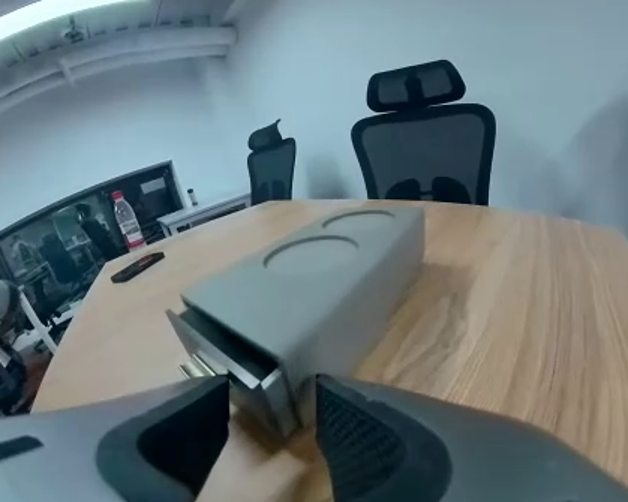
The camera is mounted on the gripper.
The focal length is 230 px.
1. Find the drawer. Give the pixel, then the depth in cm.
222,339, 11.2 centimetres
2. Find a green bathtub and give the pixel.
I can't see the green bathtub here.
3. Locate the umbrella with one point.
I'd need a view that shows the umbrella, and this one doesn't.
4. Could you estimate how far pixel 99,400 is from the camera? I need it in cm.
about 12.1 centimetres
